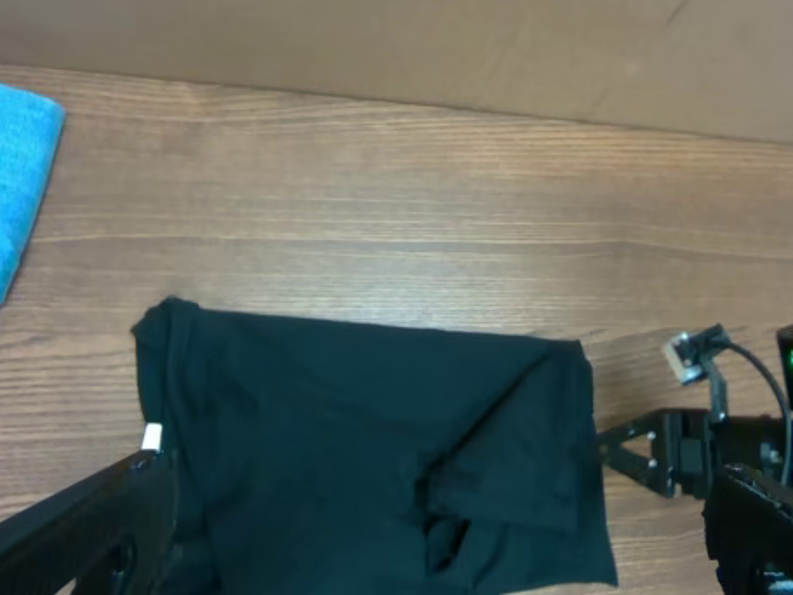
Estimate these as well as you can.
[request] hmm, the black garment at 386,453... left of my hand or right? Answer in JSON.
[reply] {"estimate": "left"}
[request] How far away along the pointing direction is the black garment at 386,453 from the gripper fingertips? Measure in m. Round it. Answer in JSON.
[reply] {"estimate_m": 0.31}
